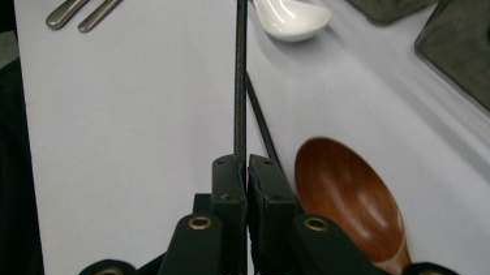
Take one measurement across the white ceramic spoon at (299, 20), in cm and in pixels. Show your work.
Physical size ≈ 4.9 cm
Opposite edges: (259, 20), (329, 20)
Size in the image = 329 − 259 = 70 px
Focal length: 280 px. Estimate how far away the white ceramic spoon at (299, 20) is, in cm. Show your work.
Depth = focal length × physical size ÷ size in the image = 280 × 4.9 ÷ 70 = 19.6 cm
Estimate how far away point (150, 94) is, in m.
0.20
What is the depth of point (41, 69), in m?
0.23
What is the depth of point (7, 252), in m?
0.22
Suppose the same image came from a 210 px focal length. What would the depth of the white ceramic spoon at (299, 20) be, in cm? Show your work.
Depth = focal length × physical size ÷ size in the image = 210 × 4.9 ÷ 70 = 14.7 cm
